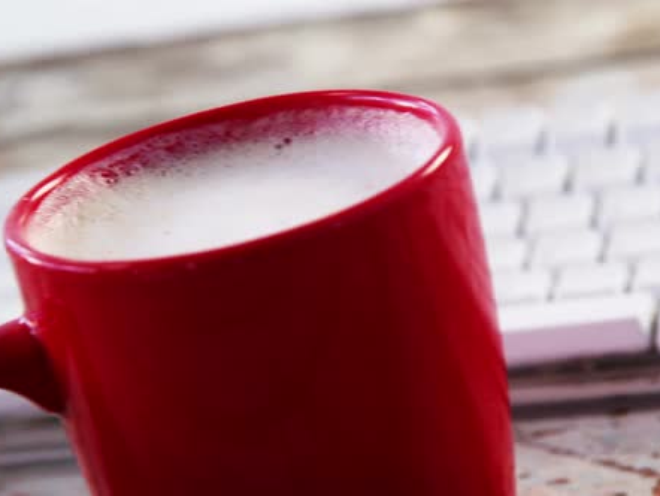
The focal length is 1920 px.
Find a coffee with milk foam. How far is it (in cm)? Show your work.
Position in the image: (229, 183)
Edge pixels: (26, 230), (438, 135)
Span in the image = √((438 - 26)² + (230 - 135)²) = 423 px
Real span ≈ 7.9 cm
Distance from the camera = focal length × real span / span in the image = 1920 × 7.9 / 423 = 35.9 cm
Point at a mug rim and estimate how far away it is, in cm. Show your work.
Position in the image: (229, 112)
Edge pixels: (5, 233), (457, 126)
Span in the image = √((457 - 5)² + (233 - 126)²) = 464 px
Real span ≈ 8.4 cm
Distance from the camera = focal length × real span / span in the image = 1920 × 8.4 / 464 = 34.8 cm
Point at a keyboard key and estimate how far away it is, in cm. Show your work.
Position in the image: (577, 327)
Edge pixels: (502, 336), (651, 320)
Span in the image = √((651 - 502)² + (336 - 320)²) = 150 px
Real span ≈ 3.2 cm
Distance from the camera = focal length × real span / span in the image = 1920 × 3.2 / 150 = 41.0 cm
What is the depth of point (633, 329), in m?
0.401
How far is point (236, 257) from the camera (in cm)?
31.1
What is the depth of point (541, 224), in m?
0.455
